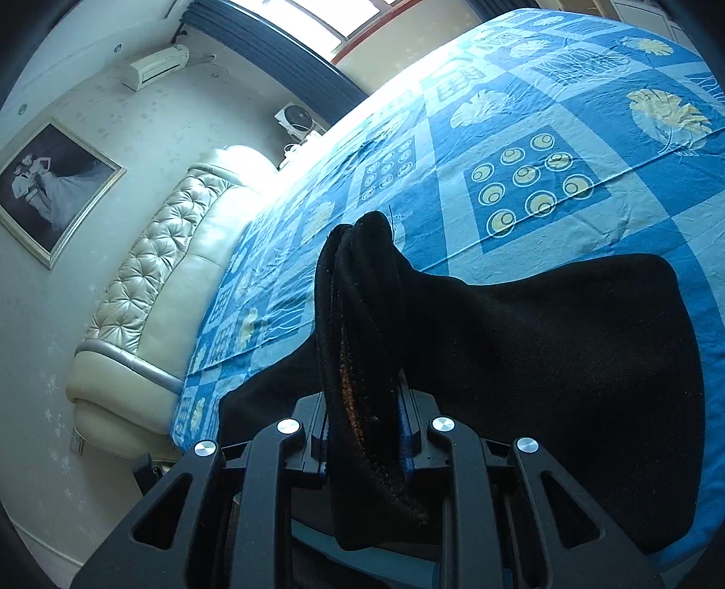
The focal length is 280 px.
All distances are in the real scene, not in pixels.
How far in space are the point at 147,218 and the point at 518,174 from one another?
1.79 m

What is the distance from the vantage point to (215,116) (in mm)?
1737

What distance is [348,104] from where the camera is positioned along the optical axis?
7.383 ft

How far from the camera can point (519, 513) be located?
0.151 ft

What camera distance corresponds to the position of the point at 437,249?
0.29m

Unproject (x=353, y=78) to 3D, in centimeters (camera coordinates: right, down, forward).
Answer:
(-12.1, -225.1, 210.2)

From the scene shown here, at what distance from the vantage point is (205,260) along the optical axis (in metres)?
1.18

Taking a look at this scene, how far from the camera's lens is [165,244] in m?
1.10

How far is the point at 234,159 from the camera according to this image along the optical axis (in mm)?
1489

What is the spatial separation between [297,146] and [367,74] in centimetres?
124.3

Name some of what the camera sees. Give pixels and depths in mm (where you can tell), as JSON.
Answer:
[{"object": "wall air conditioner", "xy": [156, 65]}, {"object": "pants", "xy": [362, 317], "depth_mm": 105}, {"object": "cream tufted headboard", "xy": [150, 290], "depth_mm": 976}]

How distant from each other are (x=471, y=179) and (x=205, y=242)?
4.344ft

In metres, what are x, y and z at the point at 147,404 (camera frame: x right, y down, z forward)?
(-0.849, 0.392, 0.779)

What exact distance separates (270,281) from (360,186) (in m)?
0.32

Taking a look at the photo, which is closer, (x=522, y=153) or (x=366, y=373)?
(x=366, y=373)

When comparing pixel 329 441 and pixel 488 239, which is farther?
pixel 488 239

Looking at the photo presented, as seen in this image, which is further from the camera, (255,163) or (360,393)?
(255,163)

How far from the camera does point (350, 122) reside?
1.02 metres
